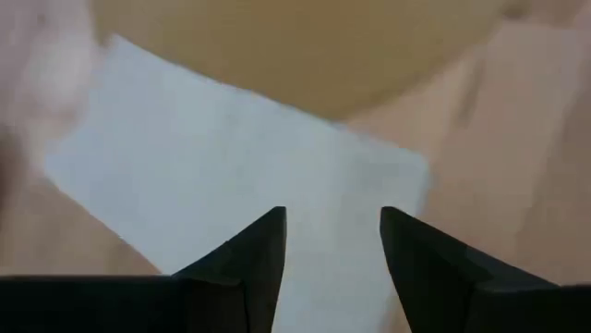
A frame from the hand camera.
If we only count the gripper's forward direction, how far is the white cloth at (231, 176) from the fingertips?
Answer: The remaining forward travel before the fingers are even with the white cloth at (231, 176) is 8.3 centimetres.
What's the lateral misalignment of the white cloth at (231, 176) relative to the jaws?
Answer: Seen from the wrist camera, the white cloth at (231, 176) is offset from the fingertips by 5.3 centimetres left.
